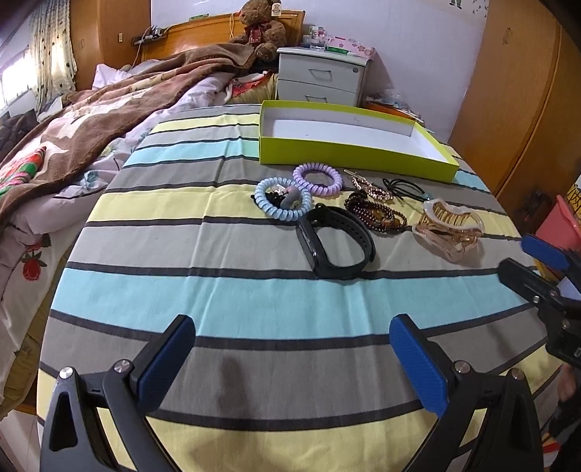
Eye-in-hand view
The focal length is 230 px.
Input: Find the striped tablecloth. Give the pixel, then the depth in millimeters.
Output: [219, 291], 154 mm
Input: Point to a black wristband.
Output: [334, 243]
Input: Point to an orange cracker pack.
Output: No orange cracker pack in this image
Input: How far does the white nightstand lie from the point of view of this shot?
Output: 879 mm
Input: how about the lime-green box near [351, 155], is it farther than 200 mm from the camera
Write 1 for yes and 0 for no.
Output: 1
